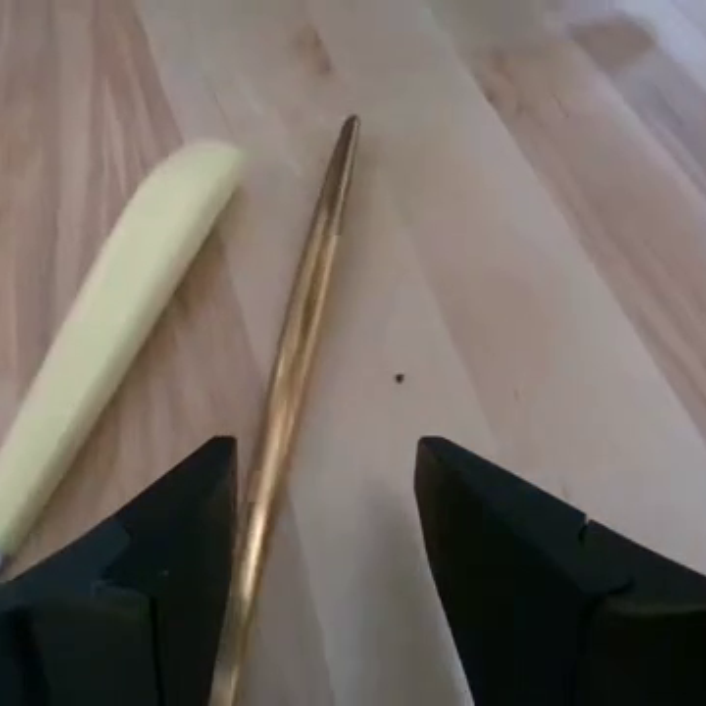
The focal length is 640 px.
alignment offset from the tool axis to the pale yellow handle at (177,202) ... 3.2 cm to the left and 3.8 cm up
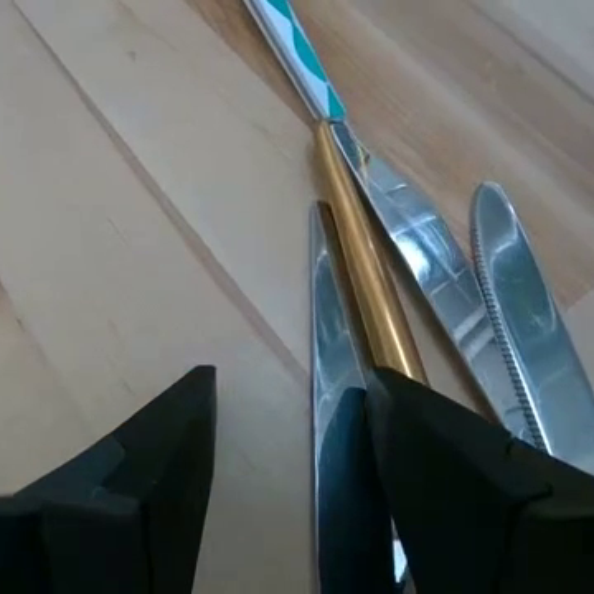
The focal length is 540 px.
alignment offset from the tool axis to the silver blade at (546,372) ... 5.5 cm to the right and 0.0 cm up
